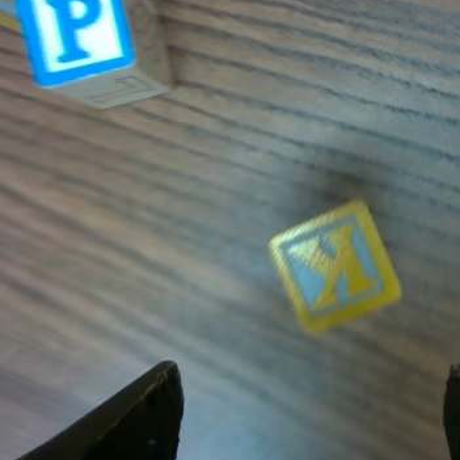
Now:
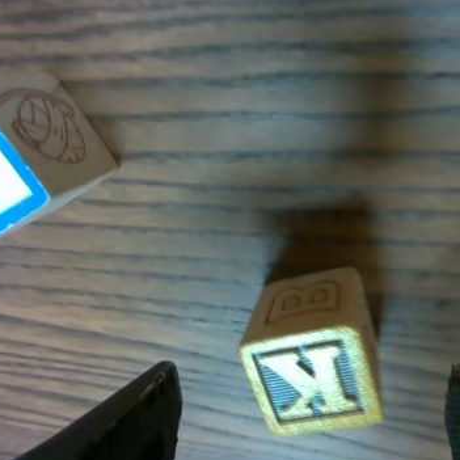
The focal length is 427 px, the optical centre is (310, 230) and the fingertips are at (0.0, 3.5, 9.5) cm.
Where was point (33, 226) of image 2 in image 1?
[80, 118]
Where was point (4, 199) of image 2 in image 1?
[97, 55]
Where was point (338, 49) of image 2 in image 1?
[367, 51]
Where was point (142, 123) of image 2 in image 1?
[206, 62]
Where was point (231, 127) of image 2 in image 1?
[272, 84]
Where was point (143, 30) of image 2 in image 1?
out of view
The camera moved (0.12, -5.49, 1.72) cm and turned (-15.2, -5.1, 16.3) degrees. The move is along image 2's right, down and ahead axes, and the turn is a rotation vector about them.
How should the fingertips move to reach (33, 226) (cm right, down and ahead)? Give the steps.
In image 1: (80, 118)
Lens distortion: small
With the camera's turn undone = (80, 118) rotated by (15.2, 5.1, -16.3) degrees = (70, 66)
Parallax in y = 66 - 226 = -160 px
Pixels from centre = 66 - 230 = -164 px
Depth = (focal length × move down - pixels from centre × move ahead) / parallax = (427 × (-5.49) - (-164) × 1.72) / (-160) = (-2344.23 - (-282.08)) / (-160) = -2062.15 / (-160) = 12.9 cm
Right of the camera = (x - centre x) × depth / focal length = (33 - 310) × 12.9 / 427 = -8.4 cm
Down from the camera = (y - centre y) × depth / focal length = (226 - 230) × 12.9 / 427 = -0.1 cm
Offset = (right, down, depth) - fingertips = (-8.4, -0.1, 12.9) - (0.0, 3.5, 9.5) = (-8.4, -3.6, 3.4) cm
Is that point where the fingertips would close? no
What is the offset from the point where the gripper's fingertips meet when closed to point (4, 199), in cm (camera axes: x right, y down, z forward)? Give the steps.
In image 1: (97, 55)
Lens distortion: small
With the camera's turn undone = (97, 55) rotated by (15.2, 5.1, -16.3) degrees = (57, -10)
Parallax in y = -10 - 199 = -209 px
Pixels from centre = -10 - 230 = -240 px
Depth = (focal length × move down - pixels from centre × move ahead) / parallax = (427 × (-5.49) - (-240) × 1.72) / (-209) = (-2344.23 - (-412.8)) / (-209) = -1931.43 / (-209) = 9.2 cm
Right of the camera = (x - centre x) × depth / focal length = (4 - 310) × 9.2 / 427 = -6.6 cm
Down from the camera = (y - centre y) × depth / focal length = (199 - 230) × 9.2 / 427 = -0.7 cm
Offset = (right, down, depth) - fingertips = (-6.6, -0.7, 9.2) - (0.0, 3.5, 9.5) = (-6.6, -4.2, -0.3) cm
Is that point where the fingertips would close? no
